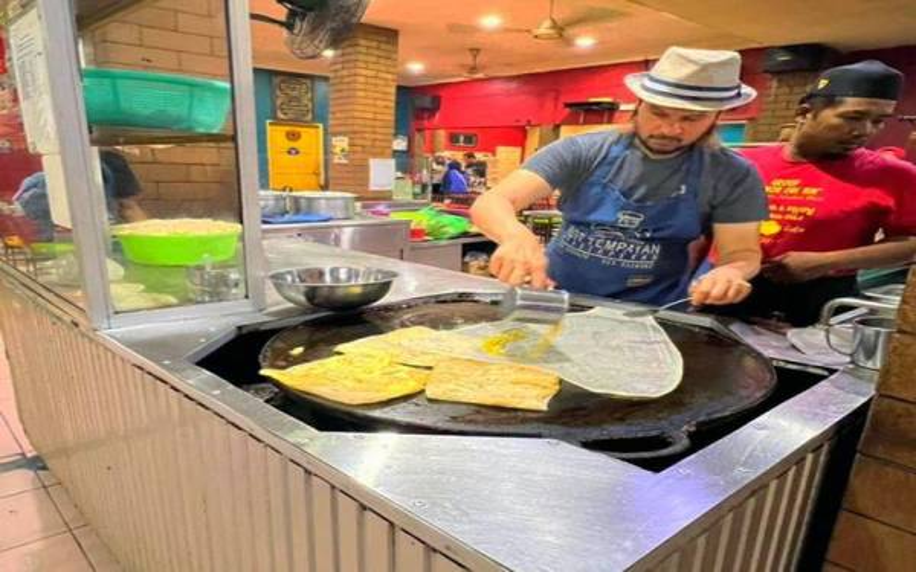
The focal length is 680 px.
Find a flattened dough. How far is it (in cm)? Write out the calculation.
Location: (588, 351)
Opposite edges: (417, 342), (683, 363)
Size in pixels = sqrt((683 - 417)^2 + (363 - 342)^2) = 267 px
Physical size ≈ 47.3 cm
Depth = focal length * physical size / size in pixels = 680 * 47.3 / 267 = 120.5 cm
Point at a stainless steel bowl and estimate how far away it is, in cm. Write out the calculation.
Location: (333, 286)
Opposite edges: (274, 286), (390, 286)
Size in pixels = 390 - 274 = 116 px
Physical size ≈ 24.1 cm
Depth = focal length * physical size / size in pixels = 680 * 24.1 / 116 = 141.3 cm
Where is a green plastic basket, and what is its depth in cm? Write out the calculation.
Location: (154, 99)
Opposite edges: (83, 93), (229, 107)
Size in pixels = sqrt((229 - 83)^2 + (107 - 93)^2) = 147 px
Physical size ≈ 30.3 cm
Depth = focal length * physical size / size in pixels = 680 * 30.3 / 147 = 140.2 cm
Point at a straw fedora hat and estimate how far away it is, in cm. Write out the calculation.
Location: (693, 81)
Opposite edges: (623, 80), (756, 90)
Size in pixels = sqrt((756 - 623)^2 + (90 - 80)^2) = 133 px
Physical size ≈ 28.5 cm
Depth = focal length * physical size / size in pixels = 680 * 28.5 / 133 = 145.7 cm
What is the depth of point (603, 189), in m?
1.581
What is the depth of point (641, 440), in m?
0.929
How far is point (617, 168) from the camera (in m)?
1.574
